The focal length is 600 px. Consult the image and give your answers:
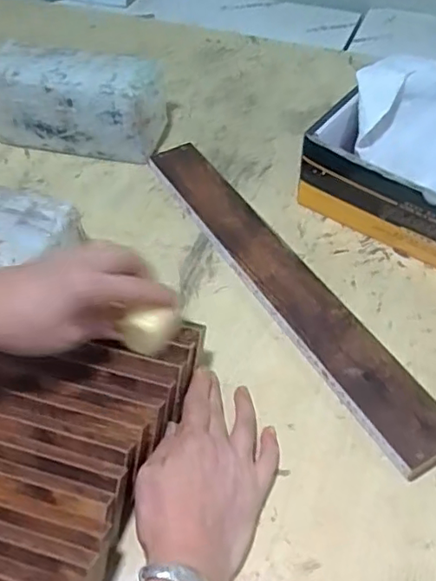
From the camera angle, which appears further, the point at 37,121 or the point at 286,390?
the point at 37,121

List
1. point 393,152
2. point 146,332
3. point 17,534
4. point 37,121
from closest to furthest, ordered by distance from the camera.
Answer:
point 17,534
point 146,332
point 393,152
point 37,121

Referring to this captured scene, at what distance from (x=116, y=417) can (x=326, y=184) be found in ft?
1.13

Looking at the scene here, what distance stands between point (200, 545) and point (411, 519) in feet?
0.54

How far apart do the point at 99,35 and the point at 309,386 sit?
29.09 inches

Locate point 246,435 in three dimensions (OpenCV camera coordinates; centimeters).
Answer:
(2.3, 11.5, 48.3)

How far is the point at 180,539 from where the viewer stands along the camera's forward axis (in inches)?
15.59

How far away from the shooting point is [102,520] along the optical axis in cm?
40.2

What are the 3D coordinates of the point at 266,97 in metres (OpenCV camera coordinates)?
(0.069, -0.275, 0.835)

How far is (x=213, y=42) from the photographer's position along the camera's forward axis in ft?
3.08

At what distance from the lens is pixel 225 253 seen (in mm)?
634

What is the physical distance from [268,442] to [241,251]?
20.4cm

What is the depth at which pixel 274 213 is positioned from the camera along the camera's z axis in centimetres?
67.4

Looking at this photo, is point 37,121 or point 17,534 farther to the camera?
point 37,121

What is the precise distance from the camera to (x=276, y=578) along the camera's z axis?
42.9 cm

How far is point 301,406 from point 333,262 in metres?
0.18

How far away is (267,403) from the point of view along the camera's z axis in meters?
0.52

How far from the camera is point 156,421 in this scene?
46.1 centimetres

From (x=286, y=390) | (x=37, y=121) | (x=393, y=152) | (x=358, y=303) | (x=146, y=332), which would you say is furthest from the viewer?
(x=37, y=121)

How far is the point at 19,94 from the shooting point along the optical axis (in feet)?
2.33

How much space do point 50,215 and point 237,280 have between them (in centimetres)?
19.9

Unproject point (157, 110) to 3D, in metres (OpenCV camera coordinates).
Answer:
(-0.075, -0.224, 0.732)

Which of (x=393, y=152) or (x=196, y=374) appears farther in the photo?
(x=393, y=152)
